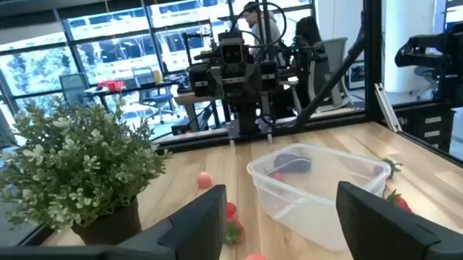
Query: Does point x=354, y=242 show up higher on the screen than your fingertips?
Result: no
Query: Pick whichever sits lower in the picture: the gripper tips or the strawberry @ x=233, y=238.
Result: the strawberry @ x=233, y=238
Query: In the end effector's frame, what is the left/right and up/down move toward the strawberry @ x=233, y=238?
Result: 4.0 cm left and 17.9 cm down
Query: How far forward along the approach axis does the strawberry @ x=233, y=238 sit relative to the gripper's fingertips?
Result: ~19.6 cm
